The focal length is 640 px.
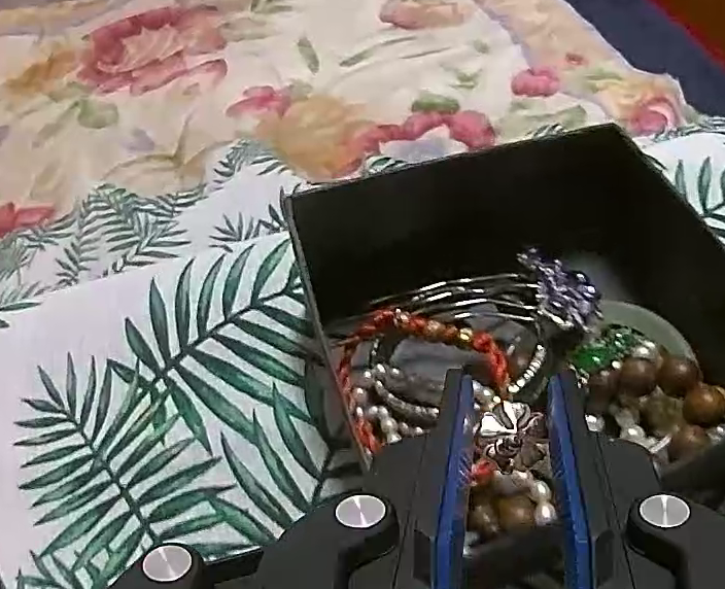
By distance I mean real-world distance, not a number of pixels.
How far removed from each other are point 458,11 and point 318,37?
240mm

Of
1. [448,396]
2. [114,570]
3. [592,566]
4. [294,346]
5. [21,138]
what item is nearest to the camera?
[592,566]

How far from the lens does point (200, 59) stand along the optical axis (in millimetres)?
932

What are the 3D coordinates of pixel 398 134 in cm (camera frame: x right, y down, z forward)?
(4.0, -19.3, 75.1)

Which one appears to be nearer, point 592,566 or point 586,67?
point 592,566

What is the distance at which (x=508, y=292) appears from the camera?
0.740 ft

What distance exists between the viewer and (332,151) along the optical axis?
0.733 meters

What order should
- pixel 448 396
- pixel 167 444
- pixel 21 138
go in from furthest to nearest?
pixel 21 138
pixel 167 444
pixel 448 396

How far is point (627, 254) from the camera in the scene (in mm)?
229

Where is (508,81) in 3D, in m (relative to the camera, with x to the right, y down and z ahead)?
(0.195, -0.293, 0.821)

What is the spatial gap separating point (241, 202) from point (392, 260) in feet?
1.283

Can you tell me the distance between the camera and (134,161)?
768mm

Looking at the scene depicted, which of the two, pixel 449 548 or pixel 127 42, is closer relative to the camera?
pixel 449 548

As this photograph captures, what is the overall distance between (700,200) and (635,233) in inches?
2.94

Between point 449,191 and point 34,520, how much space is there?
7.69 inches

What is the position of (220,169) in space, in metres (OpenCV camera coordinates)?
(-0.156, -0.130, 0.664)

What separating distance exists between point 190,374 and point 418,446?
0.152 m

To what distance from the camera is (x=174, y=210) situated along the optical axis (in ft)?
2.020

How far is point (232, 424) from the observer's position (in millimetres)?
219

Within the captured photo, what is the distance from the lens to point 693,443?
0.525 ft

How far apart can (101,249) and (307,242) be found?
47.3 centimetres

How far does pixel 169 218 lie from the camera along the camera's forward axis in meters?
0.608

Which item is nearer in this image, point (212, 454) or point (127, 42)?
point (212, 454)
